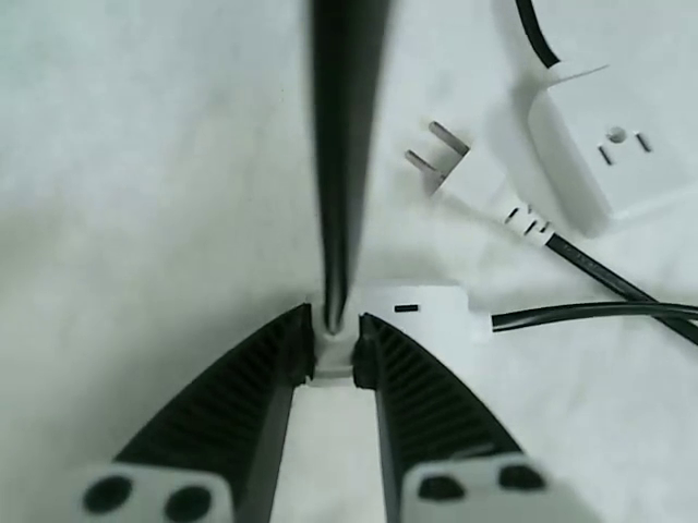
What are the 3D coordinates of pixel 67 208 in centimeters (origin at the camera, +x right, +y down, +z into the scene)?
(-9.7, -1.8, 16.4)

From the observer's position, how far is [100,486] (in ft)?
0.237

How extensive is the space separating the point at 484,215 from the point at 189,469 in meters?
0.116

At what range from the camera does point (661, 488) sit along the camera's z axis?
14.5 cm

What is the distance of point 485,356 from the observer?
153 mm

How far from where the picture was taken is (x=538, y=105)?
155 mm

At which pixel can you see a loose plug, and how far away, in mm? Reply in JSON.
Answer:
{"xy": [464, 175], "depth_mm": 156}

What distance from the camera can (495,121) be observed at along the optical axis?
166 mm

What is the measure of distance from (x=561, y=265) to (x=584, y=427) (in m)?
0.050

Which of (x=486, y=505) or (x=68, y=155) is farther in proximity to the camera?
(x=68, y=155)

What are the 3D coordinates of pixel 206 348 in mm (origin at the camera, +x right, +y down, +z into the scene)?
(-48, 27, 155)

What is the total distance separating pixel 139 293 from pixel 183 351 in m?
0.024

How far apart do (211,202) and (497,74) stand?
4.20 inches

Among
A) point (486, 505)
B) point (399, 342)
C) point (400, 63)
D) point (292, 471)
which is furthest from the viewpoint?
point (400, 63)

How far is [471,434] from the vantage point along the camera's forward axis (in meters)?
0.088

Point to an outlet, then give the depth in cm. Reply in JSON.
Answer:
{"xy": [611, 153], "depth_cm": 14.3}

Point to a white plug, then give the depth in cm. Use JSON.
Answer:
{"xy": [333, 357], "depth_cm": 13.2}

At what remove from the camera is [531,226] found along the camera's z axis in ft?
0.520

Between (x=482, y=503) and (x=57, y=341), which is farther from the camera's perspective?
(x=57, y=341)

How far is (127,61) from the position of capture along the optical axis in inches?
6.80
